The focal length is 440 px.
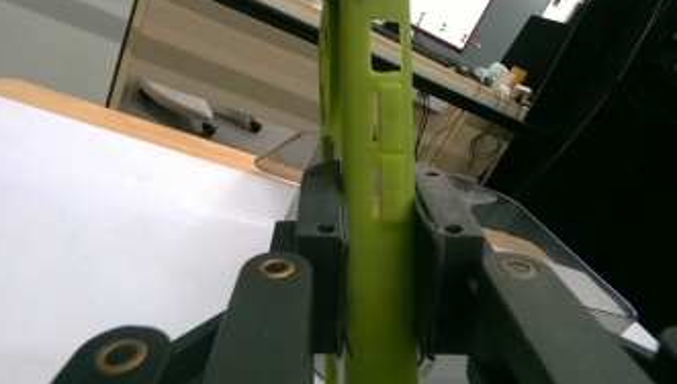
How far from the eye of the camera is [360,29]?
89 millimetres

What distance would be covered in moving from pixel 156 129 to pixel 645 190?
60.23 inches

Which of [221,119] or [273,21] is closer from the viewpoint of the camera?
[273,21]

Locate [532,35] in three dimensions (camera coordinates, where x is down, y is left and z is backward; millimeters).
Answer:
(-760, -939, -2134)

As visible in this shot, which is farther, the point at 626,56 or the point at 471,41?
the point at 471,41

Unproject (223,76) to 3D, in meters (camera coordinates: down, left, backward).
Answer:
(-0.384, 0.381, -1.441)

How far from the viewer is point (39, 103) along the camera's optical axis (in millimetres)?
428

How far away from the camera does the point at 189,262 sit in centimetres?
30.7

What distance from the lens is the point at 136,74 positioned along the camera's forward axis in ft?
4.478

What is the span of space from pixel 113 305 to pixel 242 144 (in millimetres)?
1897

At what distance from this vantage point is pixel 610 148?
150.1 centimetres

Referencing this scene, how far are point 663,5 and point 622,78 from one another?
0.728 feet

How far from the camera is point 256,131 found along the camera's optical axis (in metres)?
2.298

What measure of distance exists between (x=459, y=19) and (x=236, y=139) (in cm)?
113.0

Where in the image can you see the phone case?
(373,133)

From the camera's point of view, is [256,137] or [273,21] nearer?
[273,21]

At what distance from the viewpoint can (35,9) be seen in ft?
3.853

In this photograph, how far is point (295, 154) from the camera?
42.3 centimetres
